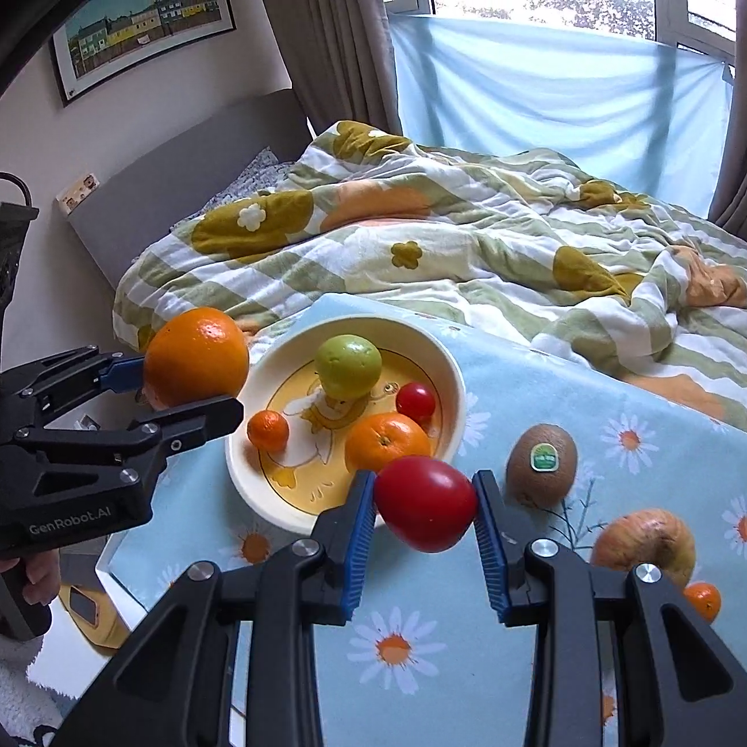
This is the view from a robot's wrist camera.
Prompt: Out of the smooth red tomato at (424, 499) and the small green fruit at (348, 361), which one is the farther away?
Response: The small green fruit lies farther out.

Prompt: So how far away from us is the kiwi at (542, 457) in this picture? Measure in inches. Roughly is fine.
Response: 9 inches from the camera.

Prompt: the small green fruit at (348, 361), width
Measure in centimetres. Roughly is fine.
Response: I'd estimate 5 centimetres.

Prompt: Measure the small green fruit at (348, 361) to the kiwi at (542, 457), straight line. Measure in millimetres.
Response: Roughly 158 millimetres.

